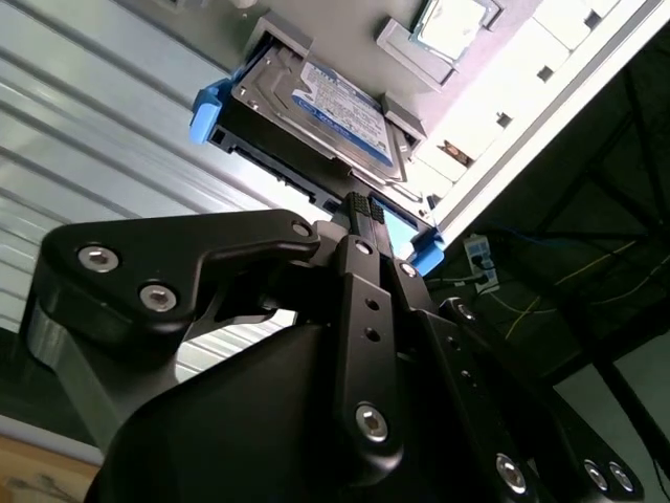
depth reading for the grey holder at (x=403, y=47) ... 26.8 centimetres
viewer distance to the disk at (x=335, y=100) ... 22.6 centimetres
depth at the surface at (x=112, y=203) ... 35.7 centimetres
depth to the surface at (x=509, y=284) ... 140.0 centimetres
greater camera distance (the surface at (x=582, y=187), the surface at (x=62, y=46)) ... the surface at (x=582, y=187)
